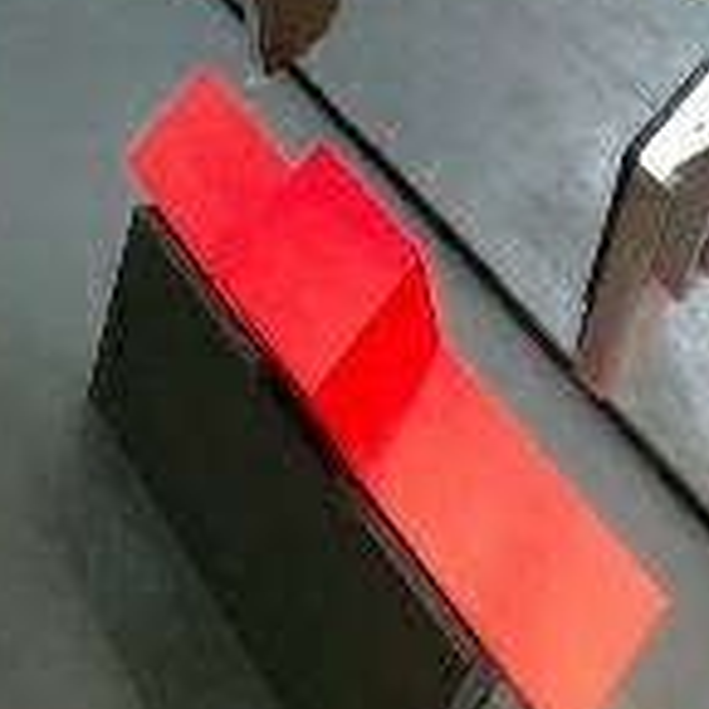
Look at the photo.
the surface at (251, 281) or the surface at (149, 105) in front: the surface at (251, 281)
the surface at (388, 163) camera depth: 435 mm
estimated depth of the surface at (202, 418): 192 mm
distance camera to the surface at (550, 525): 158 mm
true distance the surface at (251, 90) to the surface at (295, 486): 288 mm
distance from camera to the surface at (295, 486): 175 mm
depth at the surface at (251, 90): 427 mm
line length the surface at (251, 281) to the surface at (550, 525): 72 mm
